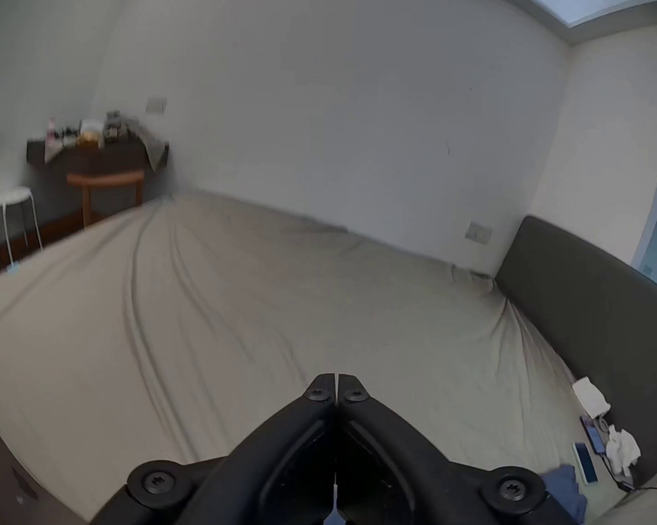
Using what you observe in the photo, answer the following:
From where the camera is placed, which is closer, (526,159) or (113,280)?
(113,280)

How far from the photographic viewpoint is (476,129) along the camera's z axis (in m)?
1.175

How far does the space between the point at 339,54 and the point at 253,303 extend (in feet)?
4.328

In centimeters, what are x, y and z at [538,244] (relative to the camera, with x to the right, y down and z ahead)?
(117.0, -9.8, 113.5)

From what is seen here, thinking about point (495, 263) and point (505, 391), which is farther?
point (495, 263)

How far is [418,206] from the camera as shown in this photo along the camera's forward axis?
4.540 ft

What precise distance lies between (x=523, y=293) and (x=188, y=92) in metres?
2.287

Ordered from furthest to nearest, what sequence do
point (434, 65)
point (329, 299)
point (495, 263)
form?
point (495, 263)
point (434, 65)
point (329, 299)

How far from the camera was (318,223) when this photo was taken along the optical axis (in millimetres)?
1455

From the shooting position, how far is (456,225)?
4.599ft

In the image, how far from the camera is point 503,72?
3.304 ft

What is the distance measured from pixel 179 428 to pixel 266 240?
2.666 feet

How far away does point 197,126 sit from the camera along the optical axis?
4.243 feet

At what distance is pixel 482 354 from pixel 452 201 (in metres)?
0.939

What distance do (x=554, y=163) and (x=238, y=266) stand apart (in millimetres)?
1824

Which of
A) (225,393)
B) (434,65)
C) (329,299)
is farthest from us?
(434,65)

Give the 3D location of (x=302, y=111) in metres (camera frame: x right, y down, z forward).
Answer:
(-0.147, -0.807, 1.237)

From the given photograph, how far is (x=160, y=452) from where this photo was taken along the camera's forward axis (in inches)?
10.21

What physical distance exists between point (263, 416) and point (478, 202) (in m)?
1.506

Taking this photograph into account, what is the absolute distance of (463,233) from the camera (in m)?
1.416

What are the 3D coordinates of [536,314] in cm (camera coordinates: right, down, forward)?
(105.8, 27.0, 102.9)

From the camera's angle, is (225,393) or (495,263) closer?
(225,393)

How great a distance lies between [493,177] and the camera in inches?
49.70
